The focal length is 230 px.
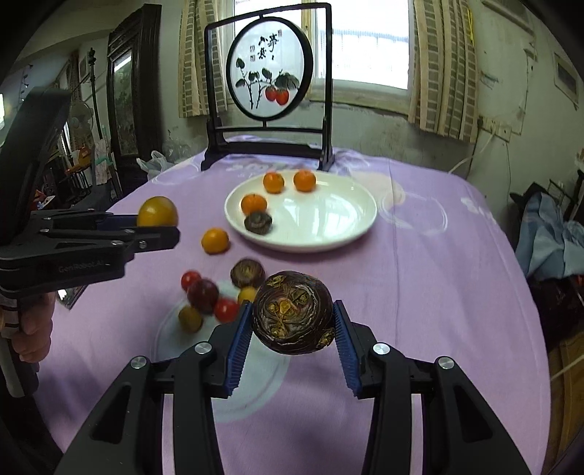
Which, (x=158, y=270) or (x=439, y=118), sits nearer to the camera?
(x=158, y=270)

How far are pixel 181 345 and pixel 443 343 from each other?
291mm

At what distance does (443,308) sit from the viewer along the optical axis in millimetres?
230

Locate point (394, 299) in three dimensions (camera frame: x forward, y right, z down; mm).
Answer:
(253, 124, 61)

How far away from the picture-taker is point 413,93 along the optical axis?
27.33 inches

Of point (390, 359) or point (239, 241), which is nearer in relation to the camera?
point (390, 359)

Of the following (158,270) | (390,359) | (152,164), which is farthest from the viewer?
(152,164)

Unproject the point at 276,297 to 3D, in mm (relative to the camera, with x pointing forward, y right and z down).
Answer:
(108, -8, 23)

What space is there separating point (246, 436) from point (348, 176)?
20.61 inches

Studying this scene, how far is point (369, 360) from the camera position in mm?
73

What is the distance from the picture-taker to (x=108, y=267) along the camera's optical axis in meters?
0.08

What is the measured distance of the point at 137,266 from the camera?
0.30 metres

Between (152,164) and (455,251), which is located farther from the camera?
(152,164)

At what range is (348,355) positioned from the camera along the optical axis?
0.265ft

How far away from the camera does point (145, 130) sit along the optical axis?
1.18 metres

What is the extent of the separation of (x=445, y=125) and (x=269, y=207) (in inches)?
33.43

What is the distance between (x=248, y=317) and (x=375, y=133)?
45.57 inches

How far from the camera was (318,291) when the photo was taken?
0.11 m

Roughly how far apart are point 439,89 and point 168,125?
67.85 inches

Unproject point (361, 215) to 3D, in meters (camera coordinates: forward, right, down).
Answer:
(0.371, 0.118, -0.058)

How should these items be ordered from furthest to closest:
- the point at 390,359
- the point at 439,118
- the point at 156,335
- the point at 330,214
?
the point at 439,118
the point at 330,214
the point at 156,335
the point at 390,359

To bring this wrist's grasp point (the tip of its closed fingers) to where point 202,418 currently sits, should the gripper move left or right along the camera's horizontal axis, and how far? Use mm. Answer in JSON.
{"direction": "left", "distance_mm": 26}

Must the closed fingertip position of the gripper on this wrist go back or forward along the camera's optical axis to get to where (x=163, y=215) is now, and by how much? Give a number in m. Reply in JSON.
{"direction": "forward", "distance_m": 0.025}

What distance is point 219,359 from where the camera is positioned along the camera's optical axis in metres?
0.07

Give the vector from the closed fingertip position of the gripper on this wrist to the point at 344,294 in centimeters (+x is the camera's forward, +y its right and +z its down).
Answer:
(13.5, 6.0, 1.8)

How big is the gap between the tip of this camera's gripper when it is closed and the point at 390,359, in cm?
6.9

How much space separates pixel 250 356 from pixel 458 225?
0.42 metres
